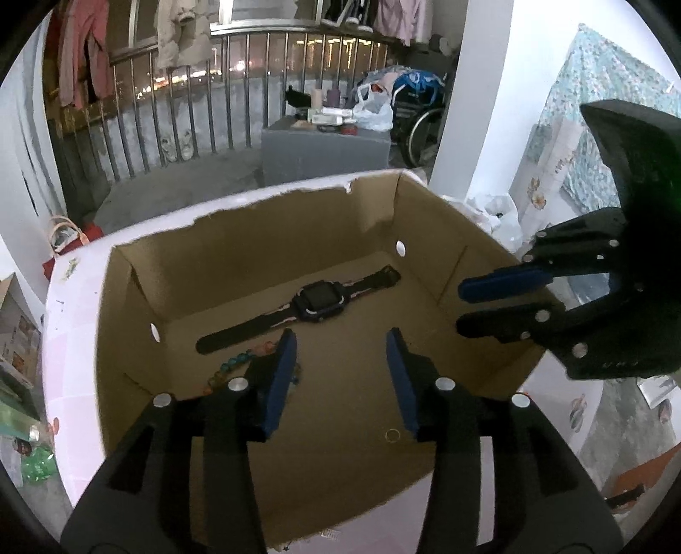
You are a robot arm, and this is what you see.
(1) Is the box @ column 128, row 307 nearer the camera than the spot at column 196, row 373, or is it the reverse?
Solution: box @ column 128, row 307
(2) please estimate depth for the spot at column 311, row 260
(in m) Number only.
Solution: 0.282
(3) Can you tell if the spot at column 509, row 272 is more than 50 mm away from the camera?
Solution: Yes
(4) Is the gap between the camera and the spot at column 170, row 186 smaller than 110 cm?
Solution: No
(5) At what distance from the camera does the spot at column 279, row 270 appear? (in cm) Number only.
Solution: 26.8
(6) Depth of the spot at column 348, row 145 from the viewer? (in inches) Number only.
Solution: 37.5
